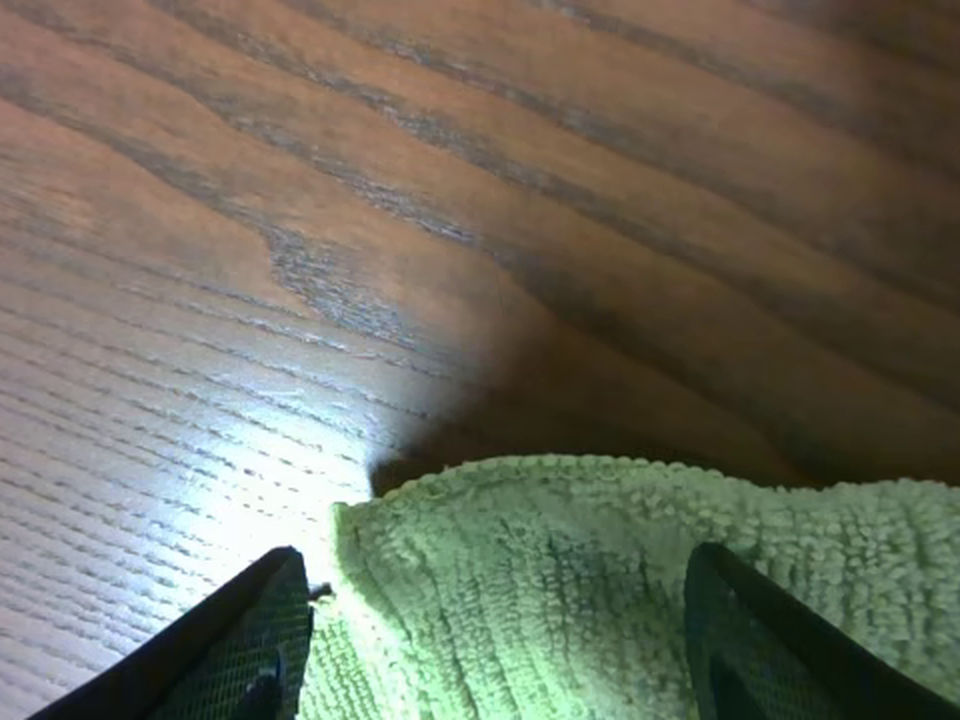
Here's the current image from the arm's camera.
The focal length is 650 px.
Operator: Along the viewing direction, how far away is the cloth at (501,613)?
A) 18.1 centimeters
B) 10.4 centimeters
Robot: B
Operator: Aligning with the cloth at (501,613). Lateral correction? Vertical correction?
Robot: Right by 0.2 centimeters; down by 1.0 centimeters
